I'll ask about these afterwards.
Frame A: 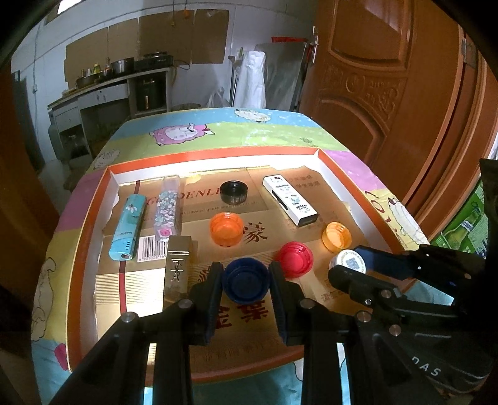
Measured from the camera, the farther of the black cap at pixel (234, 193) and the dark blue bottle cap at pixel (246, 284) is the black cap.
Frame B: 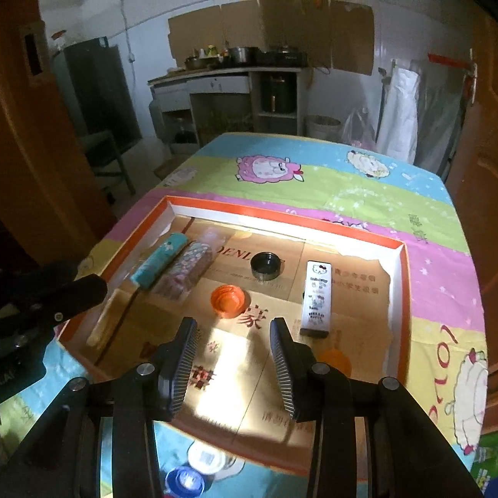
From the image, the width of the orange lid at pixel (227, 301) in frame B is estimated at 3 centimetres.
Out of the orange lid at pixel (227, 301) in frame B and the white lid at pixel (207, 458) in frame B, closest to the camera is the white lid.
